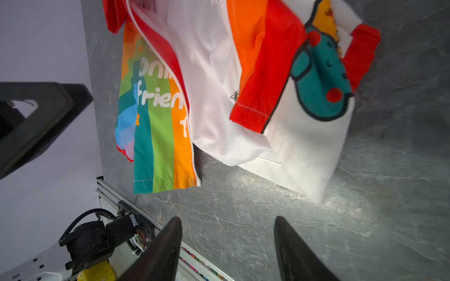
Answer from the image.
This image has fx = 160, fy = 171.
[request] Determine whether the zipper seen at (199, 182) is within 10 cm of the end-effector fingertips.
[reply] No.
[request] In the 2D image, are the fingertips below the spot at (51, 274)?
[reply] No.
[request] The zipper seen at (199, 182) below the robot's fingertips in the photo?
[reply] No.
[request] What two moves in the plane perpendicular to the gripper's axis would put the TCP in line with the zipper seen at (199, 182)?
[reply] Left: 4.6 cm, then down: 10.4 cm.
